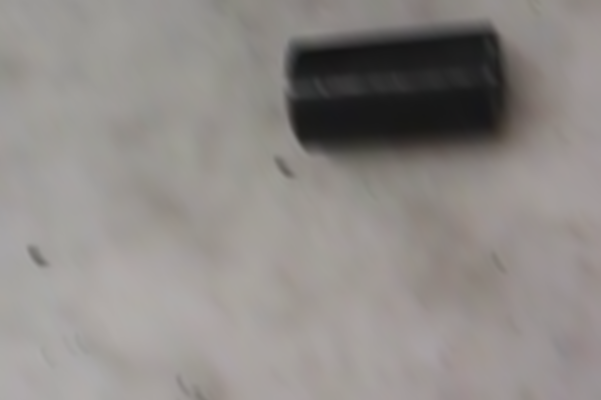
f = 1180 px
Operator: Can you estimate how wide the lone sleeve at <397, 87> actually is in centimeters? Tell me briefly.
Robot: It's about 1.7 centimetres across.
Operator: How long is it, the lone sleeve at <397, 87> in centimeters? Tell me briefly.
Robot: Around 3.5 centimetres long.
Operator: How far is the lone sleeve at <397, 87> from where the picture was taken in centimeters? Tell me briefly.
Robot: Roughly 18.8 centimetres from the viewpoint.
